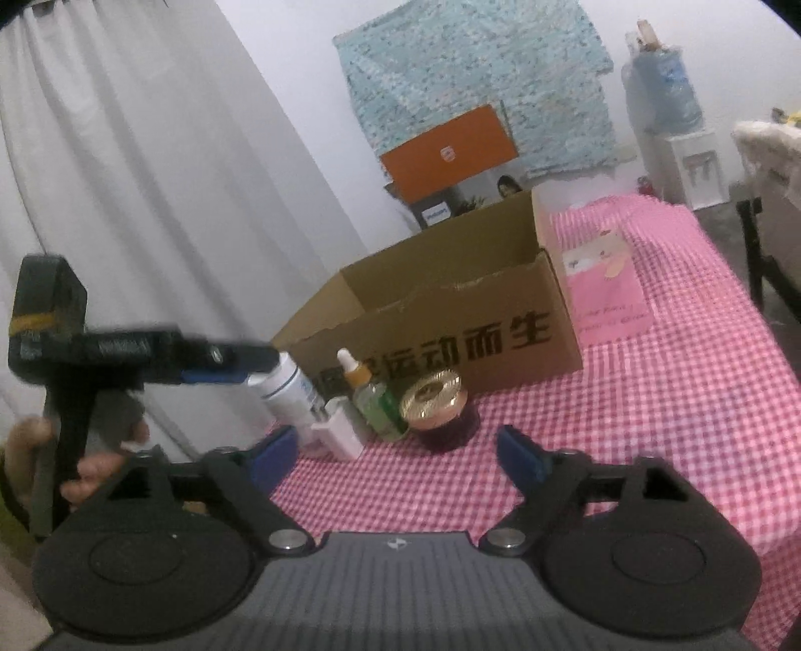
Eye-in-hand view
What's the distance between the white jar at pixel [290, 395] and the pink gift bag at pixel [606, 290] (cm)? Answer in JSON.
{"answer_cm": 34.6}

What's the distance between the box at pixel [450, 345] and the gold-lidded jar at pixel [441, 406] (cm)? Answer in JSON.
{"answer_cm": 5.7}

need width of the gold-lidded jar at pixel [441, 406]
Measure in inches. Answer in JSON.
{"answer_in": 2.0}

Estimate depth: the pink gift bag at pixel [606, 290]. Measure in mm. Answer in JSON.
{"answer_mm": 359}

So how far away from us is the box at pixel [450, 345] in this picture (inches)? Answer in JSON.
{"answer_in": 12.3}

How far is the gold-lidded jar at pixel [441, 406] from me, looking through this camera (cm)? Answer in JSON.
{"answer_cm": 28.2}

